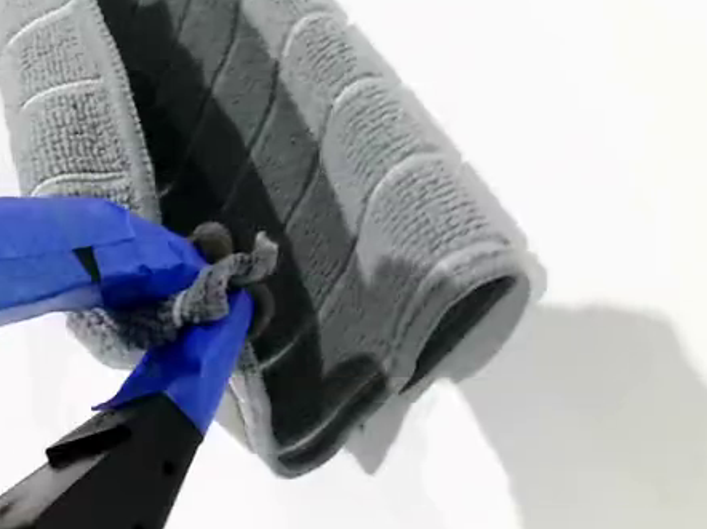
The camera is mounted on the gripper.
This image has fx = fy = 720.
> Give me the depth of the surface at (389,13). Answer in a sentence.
It's 17.5 centimeters away.
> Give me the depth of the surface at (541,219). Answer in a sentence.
It's 15.8 centimeters away.
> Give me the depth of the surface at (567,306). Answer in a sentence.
It's 15.5 centimeters away.
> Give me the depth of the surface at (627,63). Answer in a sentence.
It's 14.0 centimeters away.
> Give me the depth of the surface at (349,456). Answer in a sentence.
It's 19.7 centimeters away.
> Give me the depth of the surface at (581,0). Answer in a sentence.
It's 14.4 centimeters away.
